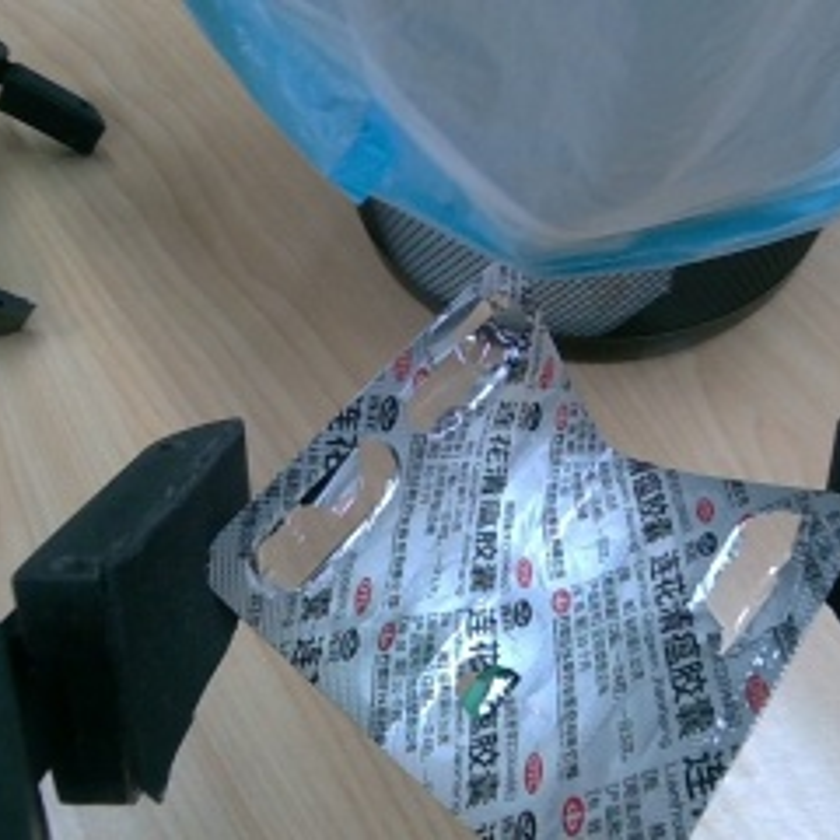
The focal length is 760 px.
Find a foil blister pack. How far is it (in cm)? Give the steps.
Position in the image: (544, 600)
Endpoints: (320, 436), (750, 724)
Apparent size = sqrt((750 - 320)**2 + (724 - 436)**2) = 518 px
True size ~ 5.5 cm
Distance = focal length * true size / apparent size = 760 * 5.5 / 518 = 8.1 cm
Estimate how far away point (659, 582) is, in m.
0.09
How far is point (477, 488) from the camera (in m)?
0.09
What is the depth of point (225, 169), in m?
0.33
